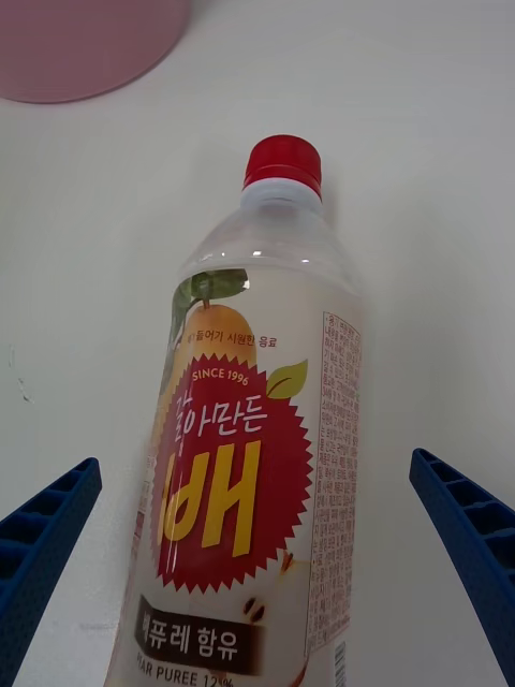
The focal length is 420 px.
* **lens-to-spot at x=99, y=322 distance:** 190 millimeters
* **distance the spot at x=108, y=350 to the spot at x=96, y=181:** 92 millimeters
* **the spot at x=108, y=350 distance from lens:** 186 millimeters
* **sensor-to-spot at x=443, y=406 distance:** 173 millimeters
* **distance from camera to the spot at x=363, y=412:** 173 millimeters
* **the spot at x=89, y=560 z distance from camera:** 160 millimeters
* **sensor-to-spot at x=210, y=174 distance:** 213 millimeters
